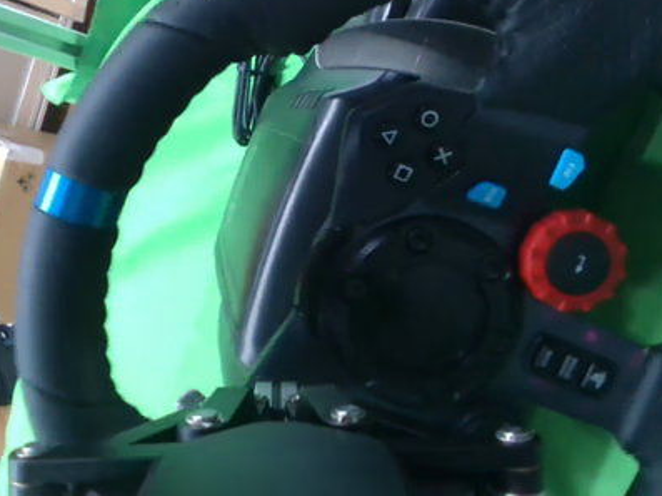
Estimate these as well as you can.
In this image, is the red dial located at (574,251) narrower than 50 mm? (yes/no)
Yes.

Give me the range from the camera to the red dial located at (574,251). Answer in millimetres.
267 mm.

